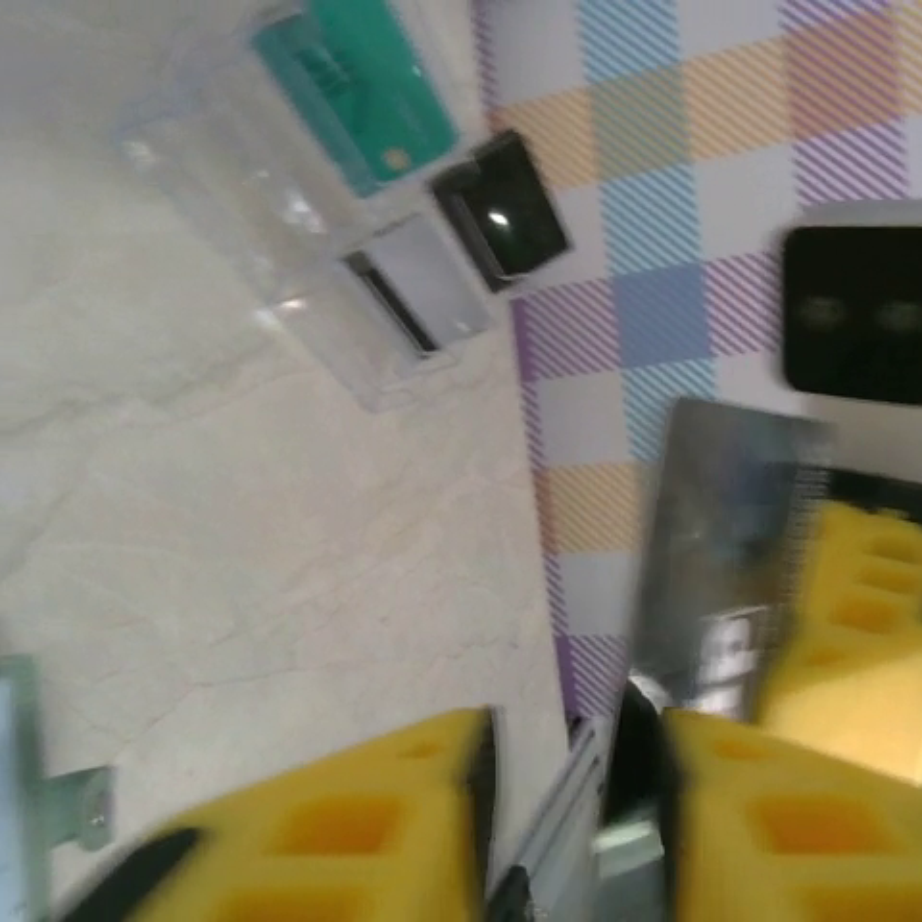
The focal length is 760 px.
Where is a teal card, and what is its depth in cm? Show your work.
Position in the image: (360, 87)
Edge pixels: (301, 119), (415, 55)
Span in the image = √((415 − 301)² + (119 − 55)²) = 131 px
True span ≈ 5.8 cm
Distance from the camera = focal length × true span ÷ span in the image = 760 × 5.8 ÷ 131 = 33.6 cm
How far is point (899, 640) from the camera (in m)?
0.123
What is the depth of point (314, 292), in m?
0.396
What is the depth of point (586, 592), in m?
0.769
